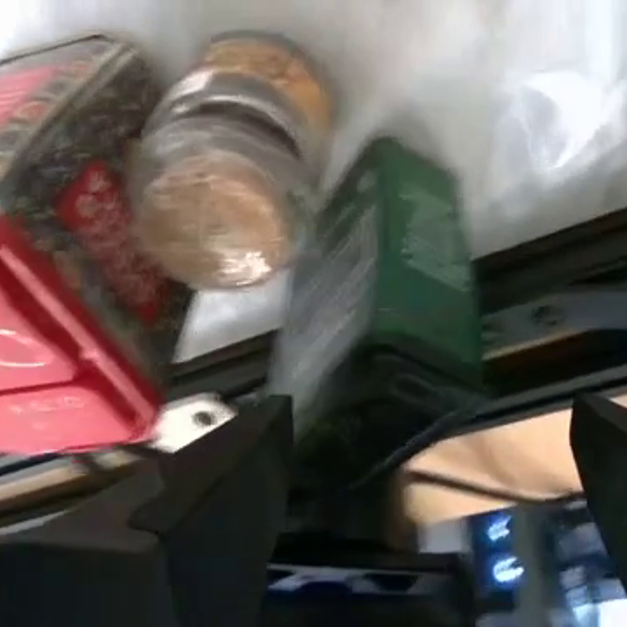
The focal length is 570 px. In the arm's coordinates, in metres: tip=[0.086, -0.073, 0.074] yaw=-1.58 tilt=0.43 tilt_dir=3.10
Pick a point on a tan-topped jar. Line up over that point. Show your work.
Tan-topped jar: pixel (230, 175)
Going straight down, the gripper lands at: (421, 195)
Gap right in the picture ≈ -0.037 m
Gap up in the picture ≈ 0.037 m
Picture right, in the arm's axes = (cos(yaw), sin(yaw)) = (cos(-1.58), sin(-1.58)) = (-0.009, -1.000)
Picture up, in the arm's axes = (-sin(yaw), cos(yaw)) = (1.000, -0.009)
Move = gap right × picture right + gap up × picture up = -0.037 × (-0.009, -1.000) + 0.037 × (1.000, -0.009) = (0.037, 0.037) m
Goal = tip + move = (0.086, -0.073) + (0.037, 0.037) = (0.123, -0.036) m
Distance to move = √(0.037² + 0.037²) = 0.052 m
Lined up to begin with (within 0.02 m)? 0.052 ≥ 0.02, so no
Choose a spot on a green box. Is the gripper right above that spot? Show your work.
Green box: pixel (396, 260)
Going straight down, the gripper lands at: (421, 195)
Gap right in the picture ≈ -0.007 m
Gap up in the picture ≈ 0.016 m, after correcting for the viewing angle (in raw pixels, the point is below the landing spot)
Picture right, in the arm's axes = (cos(yaw), sin(yaw)) = (cos(-1.58), sin(-1.58)) = (-0.009, -1.000)
Picture up, in the arm's axes = (-sin(yaw), cos(yaw)) = (1.000, -0.009)
Move = gap right × picture right + gap up × picture up = -0.007 × (-0.009, -1.000) + 0.016 × (1.000, -0.009) = (0.016, 0.007) m
Goal = tip + move = (0.086, -0.073) + (0.016, 0.007) = (0.102, -0.066) m
Distance to move = √(0.016² + 0.007²) = 0.017 m
Lined up (within 0.02 m)? 0.017 < 0.02, so yes
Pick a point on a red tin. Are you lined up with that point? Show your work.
Red tin: pixel (13, 260)
Going straight down, the gripper lands at: (421, 195)
Gap right in the picture ≈ -0.069 m
Gap up in the picture ≈ 0.034 m, after correcting for the viewing angle (in raw pixels, the point is below the landing spot)
Picture right, in the arm's axes = (cos(yaw), sin(yaw)) = (cos(-1.58), sin(-1.58)) = (-0.009, -1.000)
Picture up, in the arm's axes = (-sin(yaw), cos(yaw)) = (1.000, -0.009)
Move = gap right × picture right + gap up × picture up = -0.069 × (-0.009, -1.000) + 0.034 × (1.000, -0.009) = (0.035, 0.069) m
Goal = tip + move = (0.086, -0.073) + (0.035, 0.069) = (0.121, -0.004) m
Distance to move = √(0.035² + 0.069²) = 0.077 m
Lined up (within 0.02 m)? 0.077 ≥ 0.02, so no
